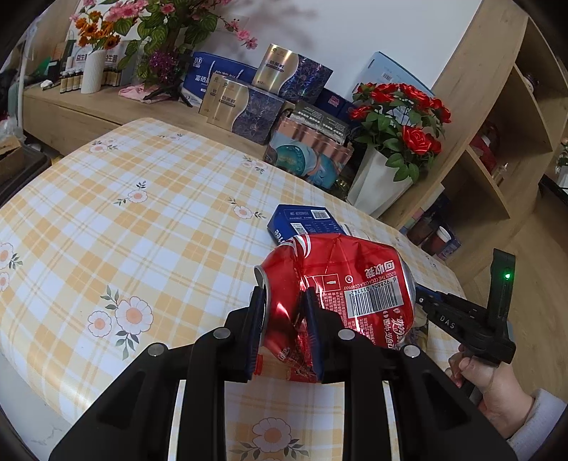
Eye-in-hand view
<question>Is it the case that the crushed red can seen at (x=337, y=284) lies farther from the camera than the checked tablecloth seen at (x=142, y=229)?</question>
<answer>no</answer>
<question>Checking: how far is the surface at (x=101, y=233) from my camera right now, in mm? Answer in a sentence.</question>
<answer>In camera coordinates, the surface at (x=101, y=233) has a depth of 197 millimetres.</answer>
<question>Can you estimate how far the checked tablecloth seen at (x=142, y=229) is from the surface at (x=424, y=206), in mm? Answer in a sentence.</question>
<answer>The real-world distance between the surface at (x=424, y=206) and the checked tablecloth seen at (x=142, y=229) is approximately 720 millimetres.</answer>
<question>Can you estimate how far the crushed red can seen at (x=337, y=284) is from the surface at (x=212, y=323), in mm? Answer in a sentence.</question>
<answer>Going straight from the surface at (x=212, y=323) to the crushed red can seen at (x=337, y=284) covers 143 millimetres.</answer>
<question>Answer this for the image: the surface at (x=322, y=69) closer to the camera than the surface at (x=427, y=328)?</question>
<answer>no</answer>
